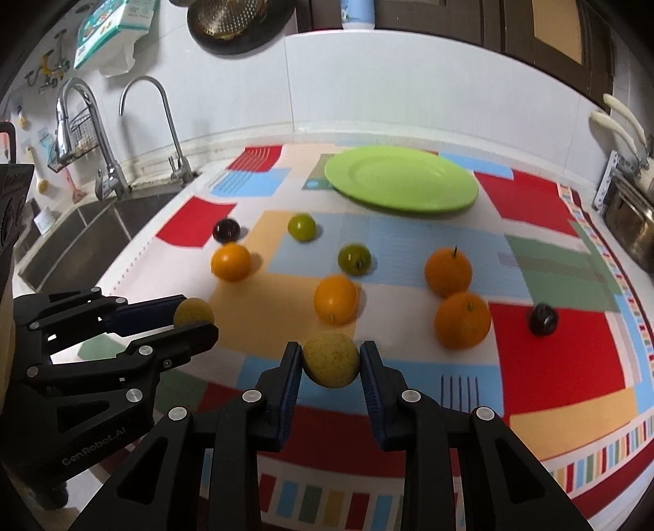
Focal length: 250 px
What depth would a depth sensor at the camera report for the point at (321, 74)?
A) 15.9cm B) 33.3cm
B) 33.3cm

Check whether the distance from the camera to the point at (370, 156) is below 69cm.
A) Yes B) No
A) Yes

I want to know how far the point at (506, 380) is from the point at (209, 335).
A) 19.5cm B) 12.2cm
A) 19.5cm

